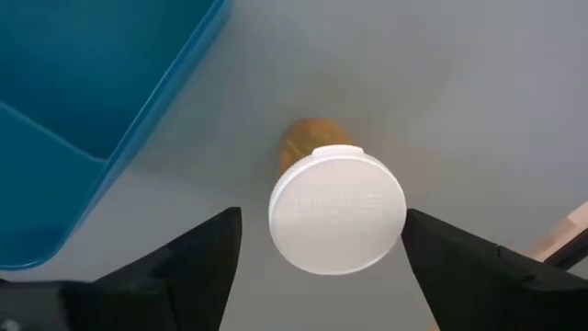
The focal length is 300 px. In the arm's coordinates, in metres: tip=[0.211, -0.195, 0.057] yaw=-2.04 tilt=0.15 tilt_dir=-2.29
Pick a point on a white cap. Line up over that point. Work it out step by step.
White cap: at (338, 207)
Going straight down, the gripper lands at: (324, 220)
Offset right in the picture ~ 0.001 m
Offset up in the picture ~ 0.014 m
Picture right, in the arm's axes = (cos(yaw), sin(yaw)) = (cos(-2.04), sin(-2.04)) = (-0.452, -0.892)
Picture up, in the arm's axes = (-sin(yaw), cos(yaw)) = (0.892, -0.452)
Move = offset right * picture right + offset up * picture up = 0.001 * (-0.452, -0.892) + 0.014 * (0.892, -0.452) = (0.012, -0.007) m
Goal = tip + move = (0.211, -0.195) + (0.012, -0.007) = (0.223, -0.202) m
Distance to move = sqrt(0.012**2 + (-0.007)**2) = 0.014 m
Lined up before the move (within 0.02 m)? 0.014 < 0.02, so yes
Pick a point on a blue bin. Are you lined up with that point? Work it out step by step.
Blue bin: at (84, 119)
Going straight down, the gripper lands at: (324, 220)
Offset right in the picture ~ -0.106 m
Offset up in the picture ~ 0.027 m
Picture right, in the arm's axes = (cos(yaw), sin(yaw)) = (cos(-2.04), sin(-2.04)) = (-0.452, -0.892)
Picture up, in the arm's axes = (-sin(yaw), cos(yaw)) = (0.892, -0.452)
Move = offset right * picture right + offset up * picture up = -0.106 * (-0.452, -0.892) + 0.027 * (0.892, -0.452) = (0.072, 0.082) m
Goal = tip + move = (0.211, -0.195) + (0.072, 0.082) = (0.283, -0.113) m
Distance to move = sqrt(0.072**2 + 0.082**2) = 0.109 m
Lined up (within 0.02 m)? 0.109 >= 0.02, so no
